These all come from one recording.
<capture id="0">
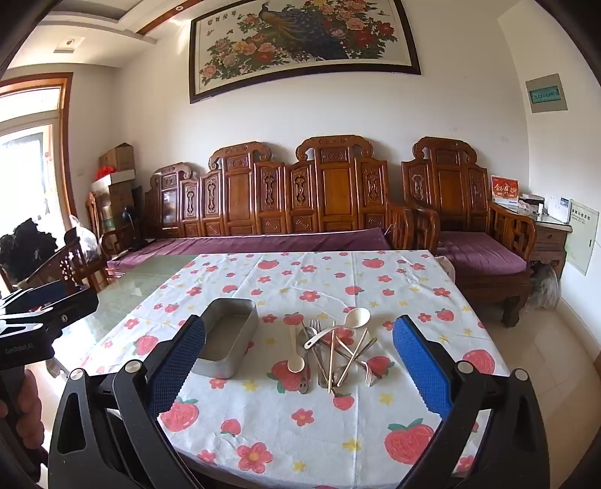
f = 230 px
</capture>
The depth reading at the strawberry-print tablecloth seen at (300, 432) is 27.5 cm.
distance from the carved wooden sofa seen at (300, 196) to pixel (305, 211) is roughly 11.1 cm
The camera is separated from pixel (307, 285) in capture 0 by 69.5 cm.
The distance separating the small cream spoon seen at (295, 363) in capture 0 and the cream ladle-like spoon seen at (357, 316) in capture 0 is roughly 18.6 cm.
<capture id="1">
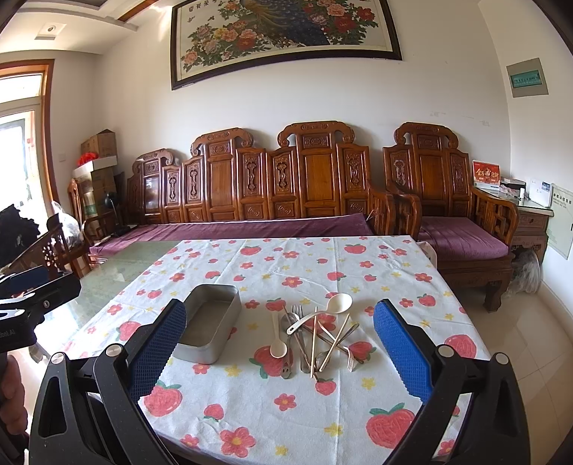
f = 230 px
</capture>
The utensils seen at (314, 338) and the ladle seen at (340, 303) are 12.1 cm apart.
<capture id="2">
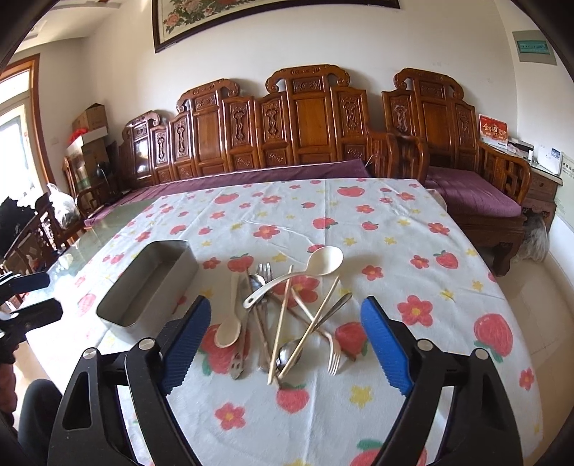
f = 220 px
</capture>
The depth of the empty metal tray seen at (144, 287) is 36.9 cm.
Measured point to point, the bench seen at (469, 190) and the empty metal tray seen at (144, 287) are 122.2 cm apart.
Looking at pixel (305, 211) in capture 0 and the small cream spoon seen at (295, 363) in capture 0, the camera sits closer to the small cream spoon seen at (295, 363) in capture 0.
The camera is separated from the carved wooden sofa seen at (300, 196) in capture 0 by 153.9 cm.
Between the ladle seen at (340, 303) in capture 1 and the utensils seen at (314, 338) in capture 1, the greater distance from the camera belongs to the ladle.
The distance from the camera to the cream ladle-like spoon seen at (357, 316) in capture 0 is 51.4 cm.
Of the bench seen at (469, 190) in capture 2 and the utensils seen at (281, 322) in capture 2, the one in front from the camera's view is the utensils.
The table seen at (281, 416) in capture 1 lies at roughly 27.1 cm from the camera.
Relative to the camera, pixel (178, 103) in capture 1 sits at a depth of 155.4 cm.
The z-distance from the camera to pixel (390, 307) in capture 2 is 27.3 cm.
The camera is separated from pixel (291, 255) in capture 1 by 79.0 cm.
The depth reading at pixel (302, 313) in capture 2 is 29.2 cm.
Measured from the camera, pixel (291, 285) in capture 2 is 34.0 cm away.
